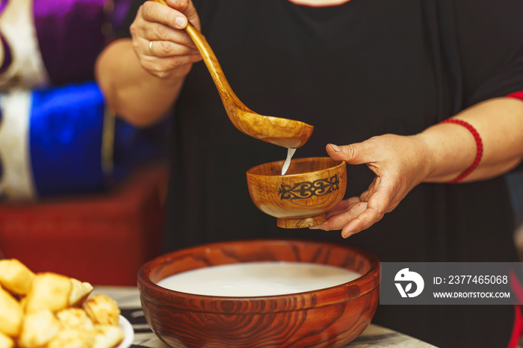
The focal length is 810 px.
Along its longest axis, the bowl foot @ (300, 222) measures 2.4 inches.
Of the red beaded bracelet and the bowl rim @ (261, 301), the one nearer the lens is the bowl rim.
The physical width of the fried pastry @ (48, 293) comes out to 1.7 inches.
